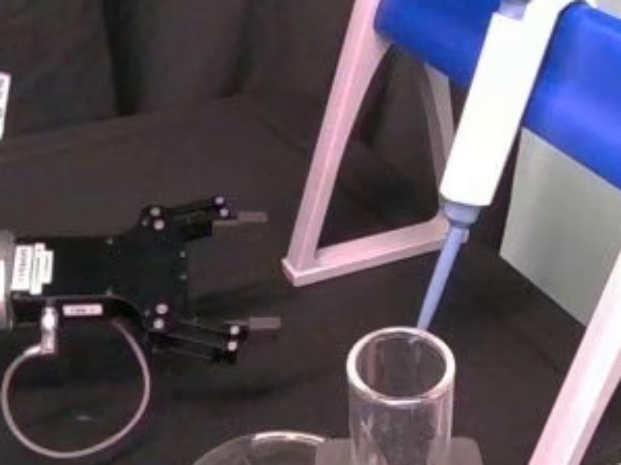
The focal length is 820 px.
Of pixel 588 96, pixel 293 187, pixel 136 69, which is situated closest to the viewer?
pixel 588 96

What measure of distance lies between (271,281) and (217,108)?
0.316 meters

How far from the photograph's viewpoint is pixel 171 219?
50.1 centimetres

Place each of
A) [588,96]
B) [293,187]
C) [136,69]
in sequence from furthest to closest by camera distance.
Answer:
[136,69], [293,187], [588,96]

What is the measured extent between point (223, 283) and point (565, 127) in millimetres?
323

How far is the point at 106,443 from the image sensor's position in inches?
18.75

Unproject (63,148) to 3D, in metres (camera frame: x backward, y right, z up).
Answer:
(-0.826, -0.248, 0.085)

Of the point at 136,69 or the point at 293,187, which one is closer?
the point at 293,187

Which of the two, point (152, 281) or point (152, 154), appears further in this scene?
point (152, 154)

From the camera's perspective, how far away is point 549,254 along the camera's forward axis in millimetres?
1078

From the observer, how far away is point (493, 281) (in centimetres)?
65.3

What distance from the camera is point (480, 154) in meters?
0.427

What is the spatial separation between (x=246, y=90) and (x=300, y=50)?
2.99 inches

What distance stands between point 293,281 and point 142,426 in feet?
0.576

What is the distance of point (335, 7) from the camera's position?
90.0 cm

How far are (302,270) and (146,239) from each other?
7.24 inches

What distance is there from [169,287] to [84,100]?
44.3cm

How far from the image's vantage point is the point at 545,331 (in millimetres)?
608

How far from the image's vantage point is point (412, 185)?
2.549ft

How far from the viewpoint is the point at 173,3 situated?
2.767 ft

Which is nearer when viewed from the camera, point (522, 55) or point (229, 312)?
point (522, 55)

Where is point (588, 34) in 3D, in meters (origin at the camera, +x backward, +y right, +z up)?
(-0.394, 0.137, 0.098)

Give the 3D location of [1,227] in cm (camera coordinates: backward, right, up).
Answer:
(-71.4, -26.7, 0.5)
